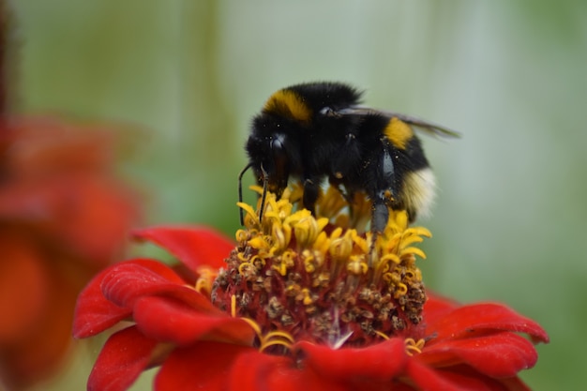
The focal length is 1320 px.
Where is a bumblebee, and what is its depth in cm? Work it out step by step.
Position in the image: (340, 150)
Endpoints: (252, 126), (432, 174)
Span in the image = √((432 - 252)² + (174 - 126)²) = 186 px
Actual span ≈ 1.7 cm
Distance = focal length · actual span / span in the image = 1320 · 1.7 / 186 = 12.1 cm
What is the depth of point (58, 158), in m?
0.17
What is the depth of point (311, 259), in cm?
12.0
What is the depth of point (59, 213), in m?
0.15
